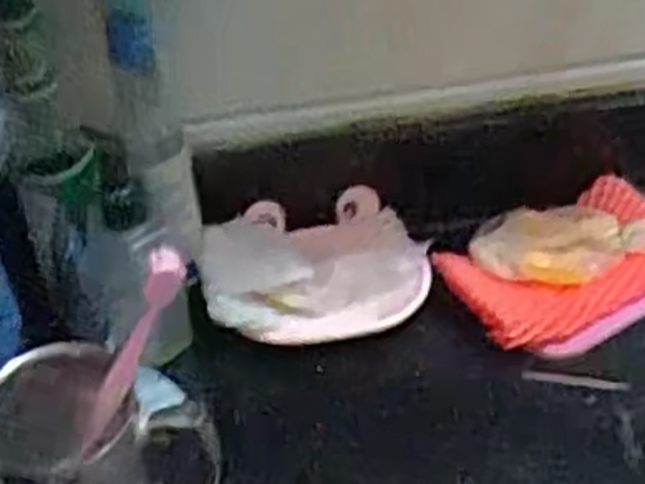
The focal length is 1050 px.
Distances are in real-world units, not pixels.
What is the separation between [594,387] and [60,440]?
11.88 inches

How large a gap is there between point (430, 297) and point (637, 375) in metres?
0.128

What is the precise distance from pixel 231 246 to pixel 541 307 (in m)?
0.192

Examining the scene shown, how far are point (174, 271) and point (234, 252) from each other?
20.5cm

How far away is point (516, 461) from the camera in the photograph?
1.909ft

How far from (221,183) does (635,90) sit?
0.920 feet

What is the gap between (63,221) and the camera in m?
0.588

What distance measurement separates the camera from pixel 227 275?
25.21 inches

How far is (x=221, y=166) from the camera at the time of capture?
0.694 meters

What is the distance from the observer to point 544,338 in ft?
2.068

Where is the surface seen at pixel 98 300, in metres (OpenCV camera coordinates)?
(-0.131, 0.034, 0.614)

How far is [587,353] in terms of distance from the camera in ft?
2.074

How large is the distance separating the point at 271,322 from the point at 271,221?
79mm

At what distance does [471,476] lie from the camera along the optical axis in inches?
22.69

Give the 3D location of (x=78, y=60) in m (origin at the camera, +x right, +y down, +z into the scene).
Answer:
(-0.134, -0.100, 0.572)

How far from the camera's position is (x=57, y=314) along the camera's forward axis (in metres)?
0.618

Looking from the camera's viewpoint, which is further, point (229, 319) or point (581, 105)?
point (581, 105)

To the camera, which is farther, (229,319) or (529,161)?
(529,161)

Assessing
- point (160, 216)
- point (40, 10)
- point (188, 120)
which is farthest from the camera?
point (188, 120)

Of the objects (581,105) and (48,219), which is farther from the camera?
(581,105)

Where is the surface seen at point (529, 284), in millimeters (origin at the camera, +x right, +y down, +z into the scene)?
(128, 26, 655)

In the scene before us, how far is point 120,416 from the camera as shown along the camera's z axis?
1.628 ft

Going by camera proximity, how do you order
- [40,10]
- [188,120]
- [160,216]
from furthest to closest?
1. [188,120]
2. [160,216]
3. [40,10]
